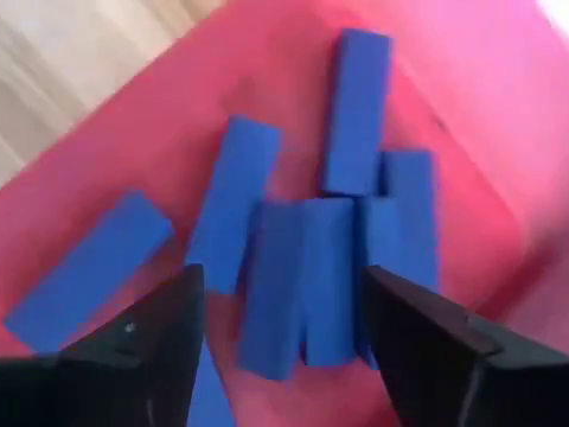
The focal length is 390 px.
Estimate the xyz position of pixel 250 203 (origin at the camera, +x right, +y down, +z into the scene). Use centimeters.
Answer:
(-1.5, -0.4, 16.3)

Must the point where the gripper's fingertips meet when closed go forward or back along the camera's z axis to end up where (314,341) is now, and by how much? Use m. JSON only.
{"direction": "forward", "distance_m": 0.051}

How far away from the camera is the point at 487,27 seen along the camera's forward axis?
21.2 cm

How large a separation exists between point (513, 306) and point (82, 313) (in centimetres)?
20.2

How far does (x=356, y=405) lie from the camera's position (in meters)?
0.194

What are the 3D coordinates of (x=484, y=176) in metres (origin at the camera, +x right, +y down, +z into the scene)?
(0.105, -0.020, 0.212)

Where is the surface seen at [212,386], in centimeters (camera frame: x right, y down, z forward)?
(-3.2, 7.6, 16.6)

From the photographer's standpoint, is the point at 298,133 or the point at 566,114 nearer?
the point at 298,133

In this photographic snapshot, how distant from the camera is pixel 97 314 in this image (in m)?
0.164

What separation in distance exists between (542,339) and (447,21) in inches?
6.37

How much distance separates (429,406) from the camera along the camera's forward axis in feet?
0.248

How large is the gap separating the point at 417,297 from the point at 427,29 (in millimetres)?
168

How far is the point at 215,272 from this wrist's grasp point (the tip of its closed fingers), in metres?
0.055

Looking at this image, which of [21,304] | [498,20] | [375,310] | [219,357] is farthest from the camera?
[498,20]

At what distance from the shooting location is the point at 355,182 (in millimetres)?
176

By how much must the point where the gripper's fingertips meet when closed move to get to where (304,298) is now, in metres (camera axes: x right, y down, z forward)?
(0.006, 0.016, 0.051)

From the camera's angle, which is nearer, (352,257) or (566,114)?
(352,257)

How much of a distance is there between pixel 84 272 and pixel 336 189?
0.113 meters

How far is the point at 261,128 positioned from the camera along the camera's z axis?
16.8cm

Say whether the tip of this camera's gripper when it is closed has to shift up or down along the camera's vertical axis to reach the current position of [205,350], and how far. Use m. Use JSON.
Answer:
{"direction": "down", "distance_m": 0.041}

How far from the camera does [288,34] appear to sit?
0.607 feet

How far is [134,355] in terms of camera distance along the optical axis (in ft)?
0.189

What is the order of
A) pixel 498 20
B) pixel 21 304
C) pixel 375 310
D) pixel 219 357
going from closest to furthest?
pixel 375 310
pixel 21 304
pixel 219 357
pixel 498 20

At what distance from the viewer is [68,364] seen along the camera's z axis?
1.42 inches

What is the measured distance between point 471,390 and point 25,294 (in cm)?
17.1

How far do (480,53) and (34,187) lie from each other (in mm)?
230

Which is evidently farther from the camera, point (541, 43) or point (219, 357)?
point (541, 43)
